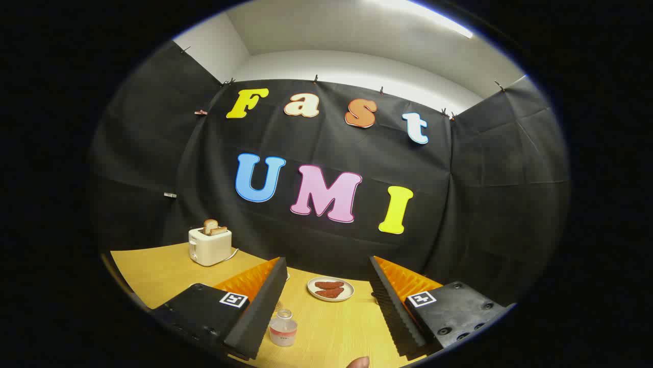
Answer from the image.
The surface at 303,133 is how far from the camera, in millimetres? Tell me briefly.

The camera sees the surface at 303,133 at a depth of 937 mm.

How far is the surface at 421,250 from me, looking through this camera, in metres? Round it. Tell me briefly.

The surface at 421,250 is at a depth of 0.82 m.

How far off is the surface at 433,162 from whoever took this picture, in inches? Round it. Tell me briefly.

The surface at 433,162 lies at roughly 35 in from the camera.

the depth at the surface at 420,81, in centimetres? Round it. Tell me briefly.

The distance between the lens and the surface at 420,81 is 105 cm.

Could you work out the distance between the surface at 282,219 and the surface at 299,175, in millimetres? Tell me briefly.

From the surface at 282,219 to the surface at 299,175 it is 288 mm.

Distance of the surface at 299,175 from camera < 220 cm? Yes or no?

Yes

